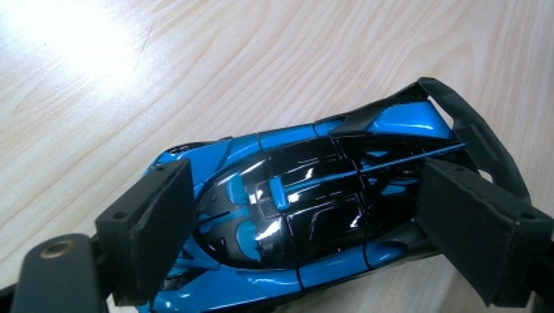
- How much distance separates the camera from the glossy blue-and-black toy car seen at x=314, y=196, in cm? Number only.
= 9.5
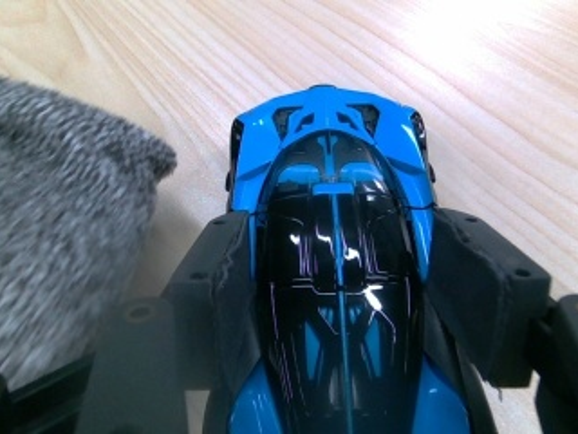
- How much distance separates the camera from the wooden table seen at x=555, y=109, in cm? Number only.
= 15.8
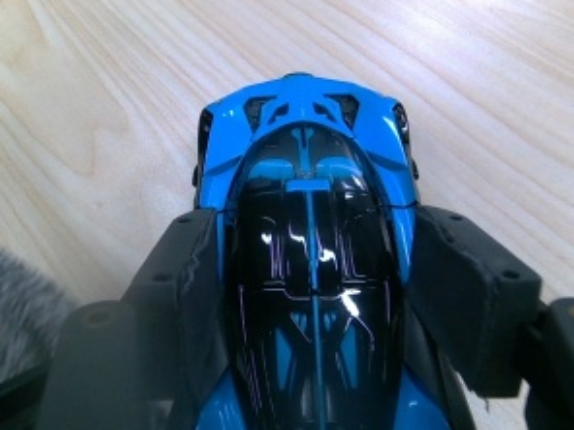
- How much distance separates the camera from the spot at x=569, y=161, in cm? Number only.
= 15.1
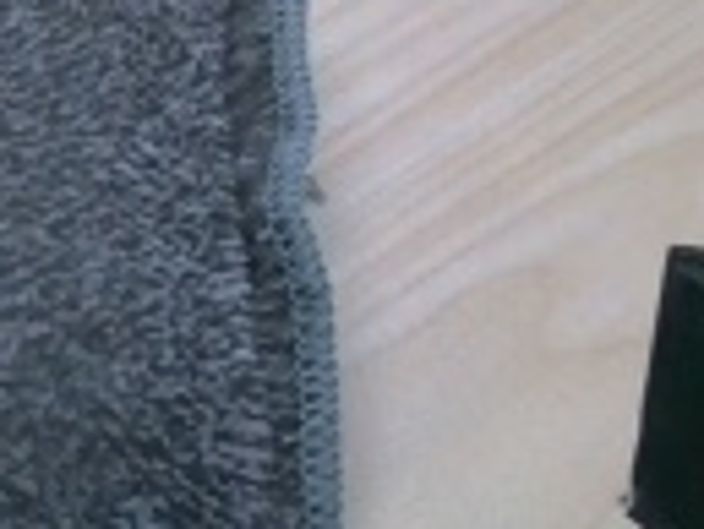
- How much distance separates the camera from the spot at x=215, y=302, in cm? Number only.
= 14.3
